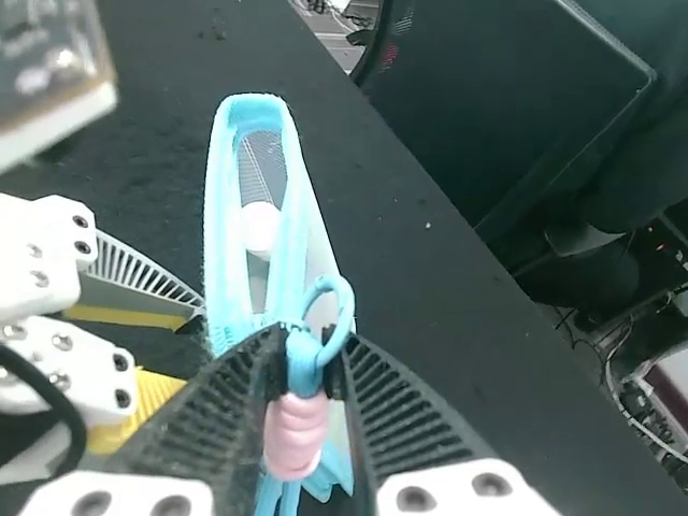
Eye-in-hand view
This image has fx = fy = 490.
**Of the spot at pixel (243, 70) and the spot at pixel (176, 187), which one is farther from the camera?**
The spot at pixel (243, 70).

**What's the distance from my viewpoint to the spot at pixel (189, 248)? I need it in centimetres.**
35.0cm.

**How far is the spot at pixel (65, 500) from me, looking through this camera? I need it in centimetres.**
7.0cm.

